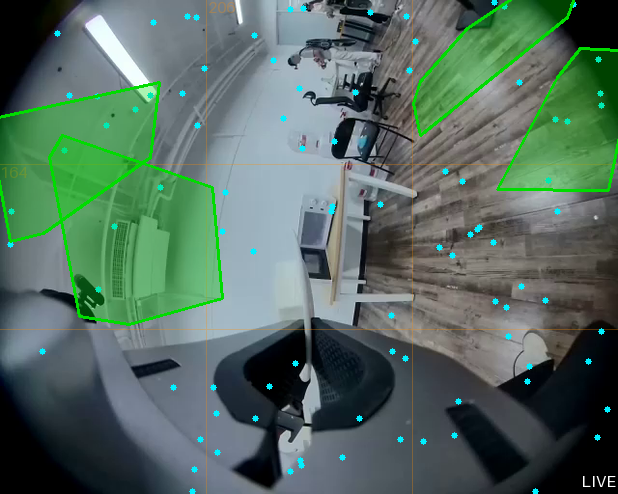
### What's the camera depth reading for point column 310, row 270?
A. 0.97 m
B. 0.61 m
A

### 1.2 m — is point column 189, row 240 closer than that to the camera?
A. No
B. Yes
A

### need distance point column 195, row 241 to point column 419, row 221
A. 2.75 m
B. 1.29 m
A

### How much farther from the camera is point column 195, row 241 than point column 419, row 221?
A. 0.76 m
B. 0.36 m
A

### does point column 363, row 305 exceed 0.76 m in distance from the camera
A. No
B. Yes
B

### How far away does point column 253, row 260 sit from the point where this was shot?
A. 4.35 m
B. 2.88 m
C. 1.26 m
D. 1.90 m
D

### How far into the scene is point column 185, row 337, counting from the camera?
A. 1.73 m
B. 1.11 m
A

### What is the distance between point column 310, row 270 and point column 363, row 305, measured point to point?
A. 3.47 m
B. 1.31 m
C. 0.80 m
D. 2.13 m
B

